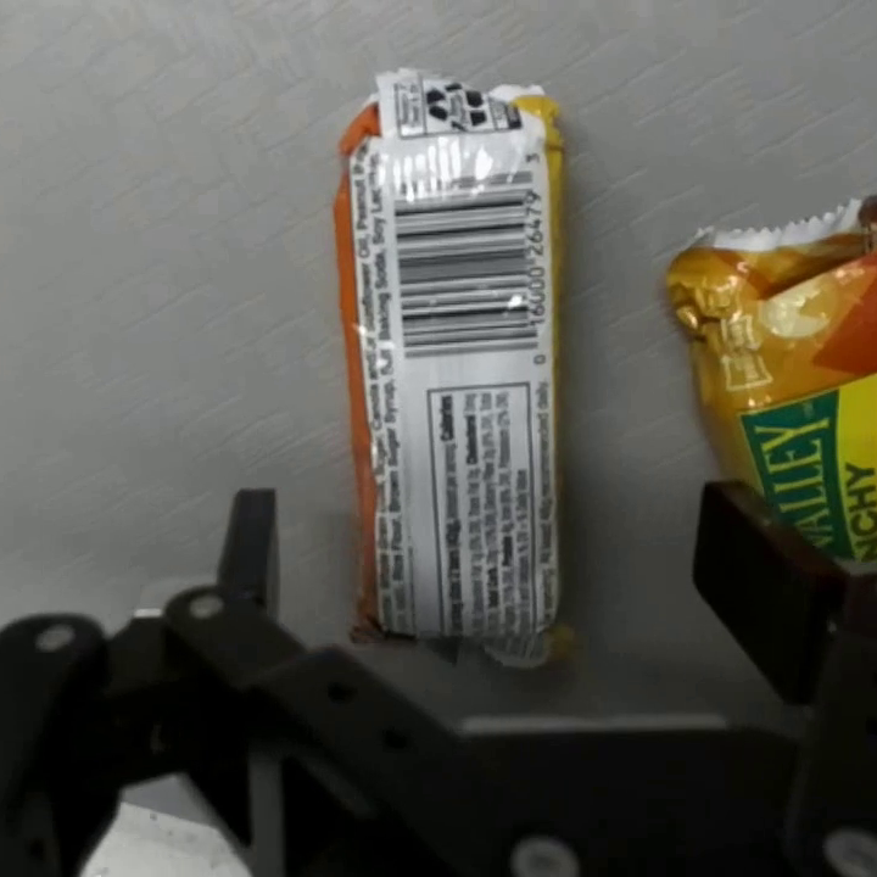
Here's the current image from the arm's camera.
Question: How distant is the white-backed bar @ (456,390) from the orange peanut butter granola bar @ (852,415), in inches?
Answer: 2.8 in

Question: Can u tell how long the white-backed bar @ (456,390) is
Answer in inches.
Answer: 4.2 in

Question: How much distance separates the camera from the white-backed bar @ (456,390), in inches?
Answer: 6.5 in

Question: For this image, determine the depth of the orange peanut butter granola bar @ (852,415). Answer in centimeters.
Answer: 16.2 cm

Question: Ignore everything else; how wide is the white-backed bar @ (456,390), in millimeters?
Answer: 39 mm

